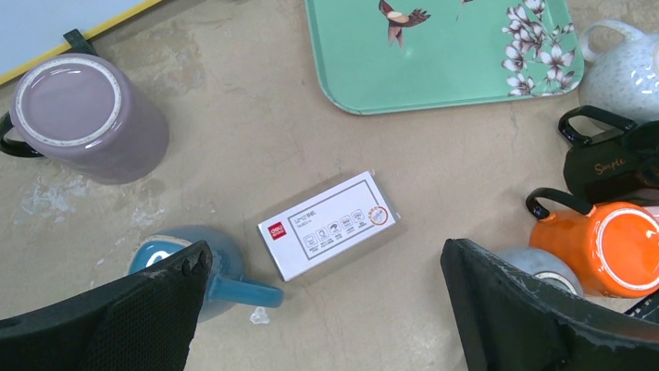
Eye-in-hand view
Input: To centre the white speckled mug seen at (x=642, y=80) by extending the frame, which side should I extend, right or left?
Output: right
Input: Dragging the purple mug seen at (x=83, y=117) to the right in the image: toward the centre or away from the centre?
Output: toward the centre
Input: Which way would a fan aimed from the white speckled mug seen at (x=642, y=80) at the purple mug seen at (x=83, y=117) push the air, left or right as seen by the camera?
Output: left
